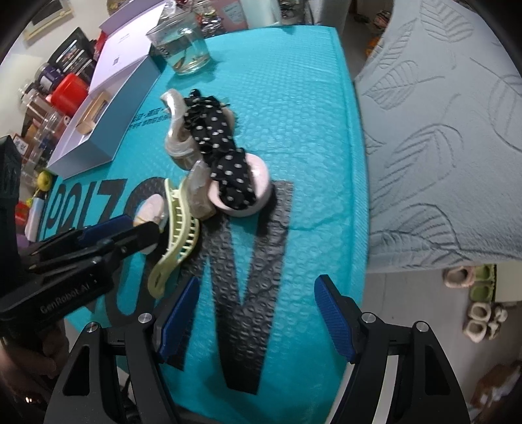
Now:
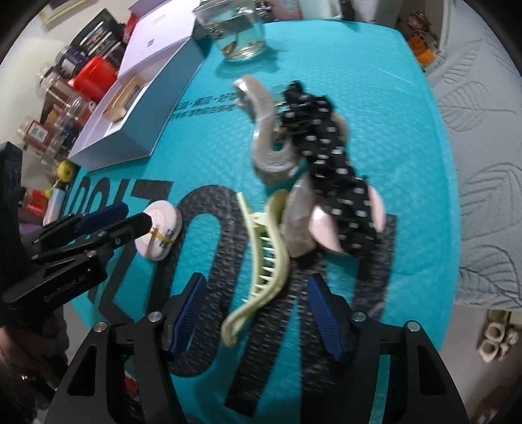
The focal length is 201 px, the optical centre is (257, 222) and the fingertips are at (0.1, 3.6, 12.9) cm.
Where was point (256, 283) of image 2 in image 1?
[171, 241]
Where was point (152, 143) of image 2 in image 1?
[114, 149]
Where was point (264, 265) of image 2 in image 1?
[176, 227]
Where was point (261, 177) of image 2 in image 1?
[178, 163]
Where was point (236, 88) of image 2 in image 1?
[162, 100]
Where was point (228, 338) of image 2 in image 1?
[153, 288]
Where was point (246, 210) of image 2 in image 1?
[168, 189]
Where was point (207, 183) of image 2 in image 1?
[150, 176]
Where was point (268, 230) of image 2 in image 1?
[180, 201]
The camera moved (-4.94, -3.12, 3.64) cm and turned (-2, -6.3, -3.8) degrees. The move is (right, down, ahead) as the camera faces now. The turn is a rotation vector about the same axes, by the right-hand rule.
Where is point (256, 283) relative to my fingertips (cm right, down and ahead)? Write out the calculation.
In image 1: (171, 241)
Lens distortion: too large to triangulate
Depth by eye ≈ 11.8 cm
Right of the camera = (x − centre x) × depth ÷ focal length = (256 − 257) × 11.8 ÷ 201 = -0.1 cm
Down from the camera = (y − centre y) × depth ÷ focal length = (283 − 222) × 11.8 ÷ 201 = 3.6 cm
Offset = (right, down, depth) − fingertips = (-0.1, 3.6, 11.8) − (0.1, 3.6, 12.9) = (-0.2, 0.0, -1.1) cm
Between the fingers? yes
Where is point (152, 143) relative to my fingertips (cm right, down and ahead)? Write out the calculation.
In image 1: (114, 149)
Lens distortion: too large to triangulate
Depth by eye ≈ 21.2 cm
Right of the camera ≈ -13.0 cm
Down from the camera ≈ -9.9 cm
Offset = (right, down, depth) − fingertips = (-13.0, -9.9, 21.2) − (0.1, 3.6, 12.9) = (-13.1, -13.5, 8.3) cm
Between the fingers? no
